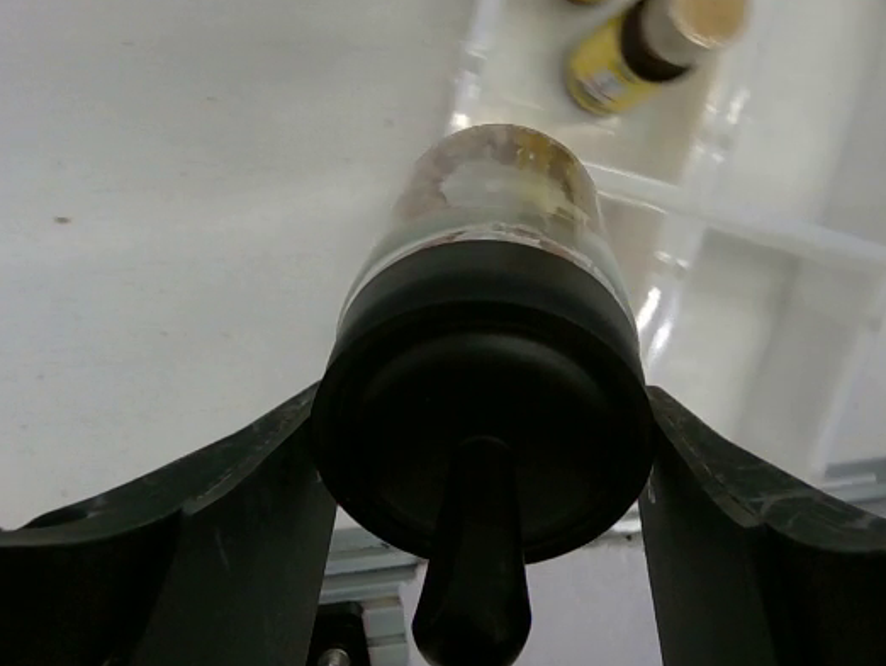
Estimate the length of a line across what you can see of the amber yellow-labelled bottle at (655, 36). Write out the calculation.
Real size ≈ 3.4 cm
Edges: (631, 3), (682, 75)
Size in pixels = sqrt((682 - 631)^2 + (75 - 3)^2) = 88 px
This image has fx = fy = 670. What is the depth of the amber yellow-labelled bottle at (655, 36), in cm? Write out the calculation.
Depth = focal length * real size / size in pixels = 670 * 3.4 / 88 = 25.9 cm
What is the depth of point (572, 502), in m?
0.123
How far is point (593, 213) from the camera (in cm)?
17.0
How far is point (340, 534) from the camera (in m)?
0.431
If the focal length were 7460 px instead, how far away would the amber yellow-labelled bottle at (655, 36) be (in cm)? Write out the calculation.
Depth = focal length * real size / size in pixels = 7460 * 3.4 / 88 = 288.2 cm
